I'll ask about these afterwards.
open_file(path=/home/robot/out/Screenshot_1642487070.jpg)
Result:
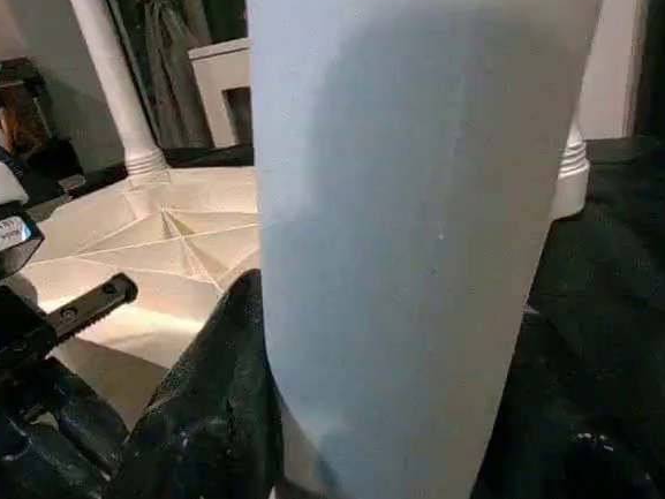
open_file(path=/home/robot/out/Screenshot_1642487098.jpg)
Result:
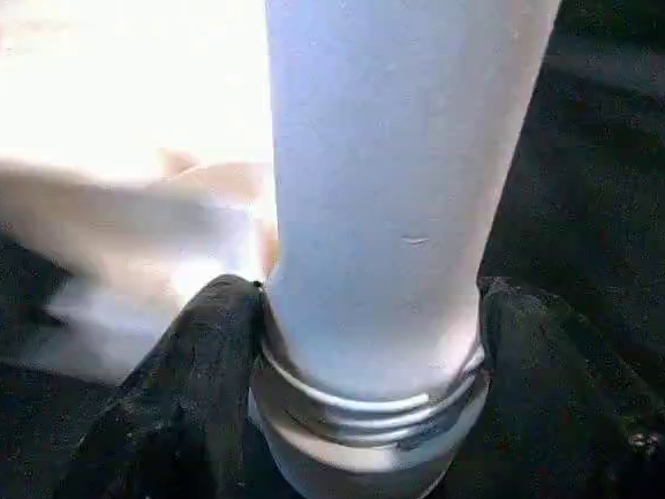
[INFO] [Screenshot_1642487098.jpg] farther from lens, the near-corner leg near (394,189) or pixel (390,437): pixel (390,437)
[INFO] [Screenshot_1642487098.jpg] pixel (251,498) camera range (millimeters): 131
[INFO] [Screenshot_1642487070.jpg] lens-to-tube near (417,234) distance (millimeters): 50
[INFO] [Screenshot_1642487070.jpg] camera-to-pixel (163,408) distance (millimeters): 58
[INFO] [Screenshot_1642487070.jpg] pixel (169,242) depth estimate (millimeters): 414
